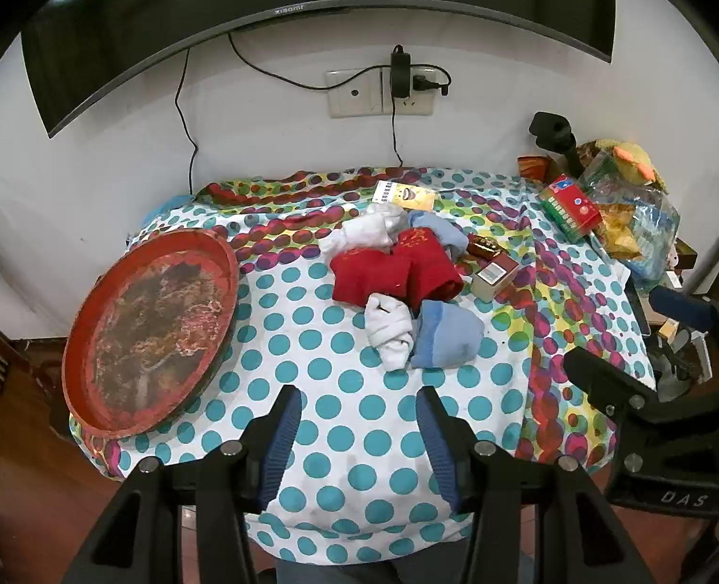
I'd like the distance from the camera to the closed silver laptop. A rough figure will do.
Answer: Not in view.
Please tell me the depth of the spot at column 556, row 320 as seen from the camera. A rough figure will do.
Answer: 29 cm.
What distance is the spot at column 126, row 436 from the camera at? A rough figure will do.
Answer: 19 cm.
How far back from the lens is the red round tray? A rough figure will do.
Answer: 32 cm.
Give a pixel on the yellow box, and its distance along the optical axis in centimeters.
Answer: column 407, row 194, 40 cm
